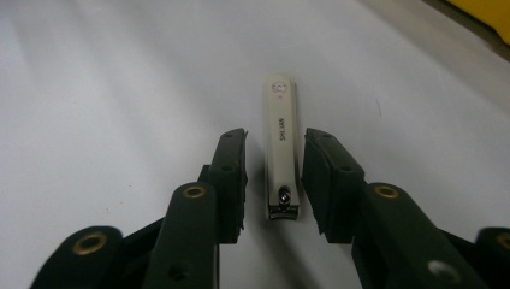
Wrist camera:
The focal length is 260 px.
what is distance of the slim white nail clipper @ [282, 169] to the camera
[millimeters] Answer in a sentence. The distance from the camera to the slim white nail clipper @ [282, 169] is 94 millimeters.
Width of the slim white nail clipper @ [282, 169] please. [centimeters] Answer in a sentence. A grasp on the slim white nail clipper @ [282, 169] requires a jaw opening of about 1.2 centimeters.
